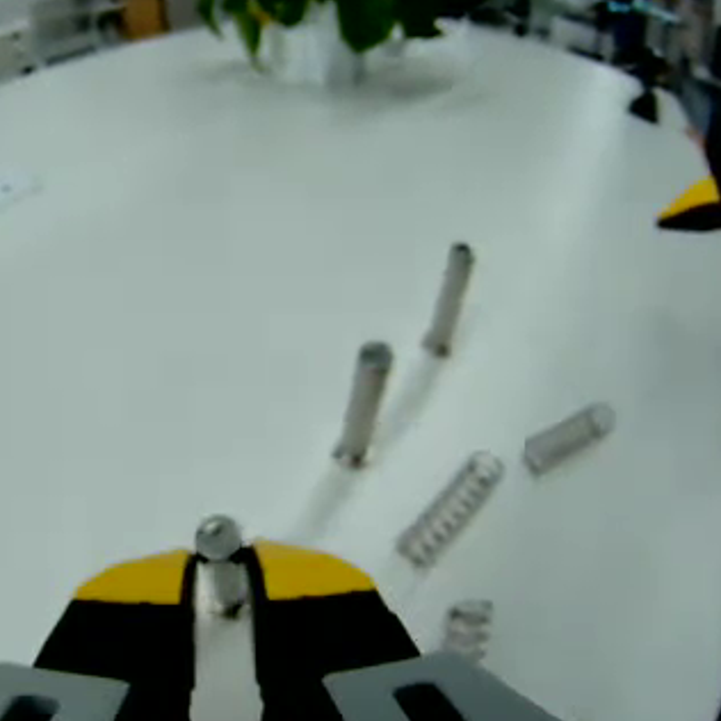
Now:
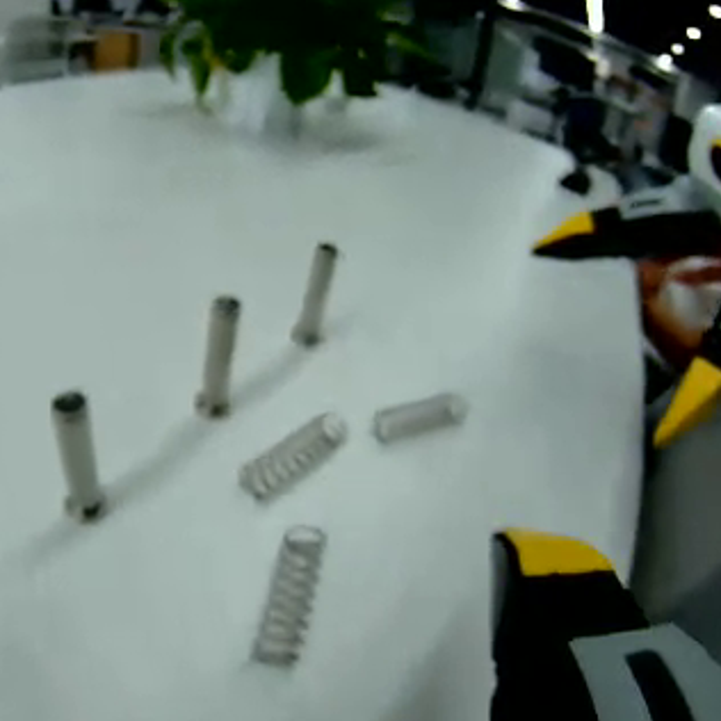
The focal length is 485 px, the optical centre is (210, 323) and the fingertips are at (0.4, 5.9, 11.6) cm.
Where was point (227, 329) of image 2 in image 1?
[376, 383]
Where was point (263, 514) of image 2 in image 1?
[423, 581]
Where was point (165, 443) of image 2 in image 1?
[307, 511]
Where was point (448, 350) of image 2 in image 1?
[573, 343]
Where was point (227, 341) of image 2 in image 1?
[375, 392]
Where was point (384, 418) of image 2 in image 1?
[534, 446]
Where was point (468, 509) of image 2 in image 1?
[622, 540]
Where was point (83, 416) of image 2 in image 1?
[227, 531]
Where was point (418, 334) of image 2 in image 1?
[545, 326]
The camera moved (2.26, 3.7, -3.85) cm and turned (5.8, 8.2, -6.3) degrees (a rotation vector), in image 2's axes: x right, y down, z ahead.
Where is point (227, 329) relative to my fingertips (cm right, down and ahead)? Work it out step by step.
Match in image 1: (376, 383)
Lens distortion: small
Without the rotation = (376, 383) rotated by (-5.8, -8.2, 6.3) degrees = (294, 444)
Disparity in y = 444 - 329 = 115 px
Pixels from centre = 444 - 323 = 121 px
Depth = (focal length * move down - pixels from centre * move ahead) / disparity = (485 * 3.7 - 121 * (-3.85)) / 115 = (1794.5 - (-465.85)) / 115 = 2260.35 / 115 = 19.7 cm
Right of the camera = (x - centre x) * depth / focal length = (227 - 210) * 19.7 / 485 = 0.7 cm
Down from the camera = (y - centre y) * depth / focal length = (329 - 323) * 19.7 / 485 = 0.2 cm
From the fingertips = (right, down, depth) - fingertips = (0.7, 0.2, 19.7) - (0.4, 5.9, 11.6) = (0.3, -5.7, 8.1) cm
Would closing now pinch that exact spot? no
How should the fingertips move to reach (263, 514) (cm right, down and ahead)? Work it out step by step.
Match in image 1: (423, 581)
Lens distortion: too large to triangulate
Depth by eye ~ 17.9 cm
Right of the camera ~ 2.1 cm
Down from the camera ~ 7.5 cm
From the fingertips = (right, down, depth) - fingertips = (2.1, 7.5, 17.9) - (0.4, 5.9, 11.6) = (1.7, 1.6, 6.3) cm
Would closing now pinch that exact spot? no
